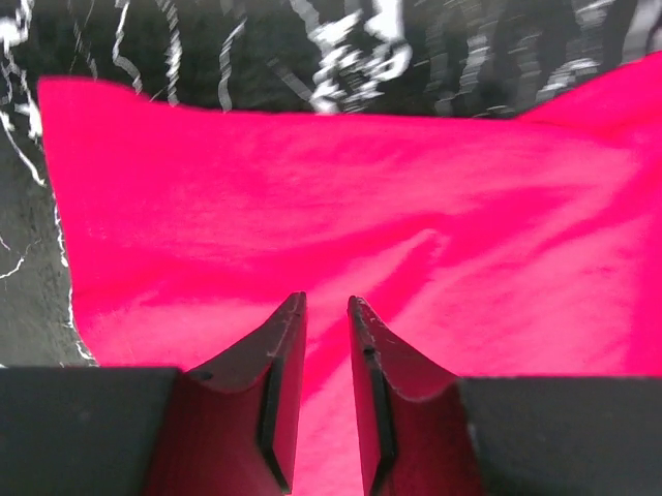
Query: Give me the range from the camera to the spot at column 177, row 152.
1: 22.4cm
2: 84.7cm
3: 43.6cm
Result: 1: 22.4cm
Query: Give me the range from the camera to the spot at column 600, row 248.
1: 32.4cm
2: 6.8cm
3: 14.8cm
Result: 1: 32.4cm
Query: Give me the range from the camera to the spot at column 528, row 216.
1: 16.8cm
2: 29.8cm
Result: 2: 29.8cm
Query: Give me the range from the camera to the spot at column 74, row 34.
1: 9.9cm
2: 38.8cm
3: 19.6cm
4: 5.0cm
Result: 3: 19.6cm
Query: Give me the range from the camera to the spot at column 608, row 303.
1: 34.6cm
2: 20.8cm
Result: 1: 34.6cm
